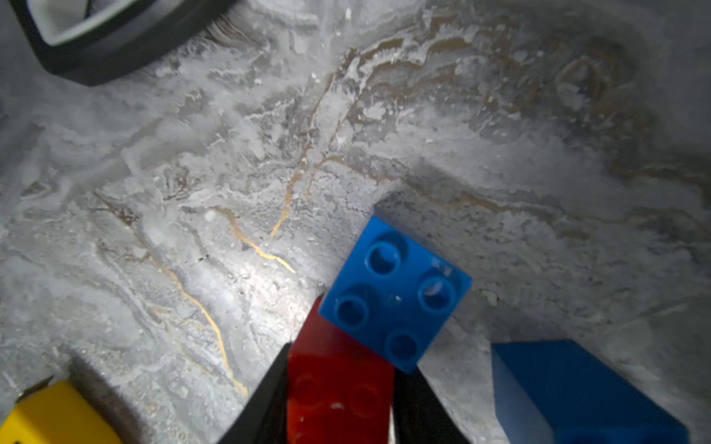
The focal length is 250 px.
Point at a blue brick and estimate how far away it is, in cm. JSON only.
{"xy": [393, 296], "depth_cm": 6.8}
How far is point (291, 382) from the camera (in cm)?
7.3
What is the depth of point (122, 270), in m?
0.124
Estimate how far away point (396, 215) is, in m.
0.105
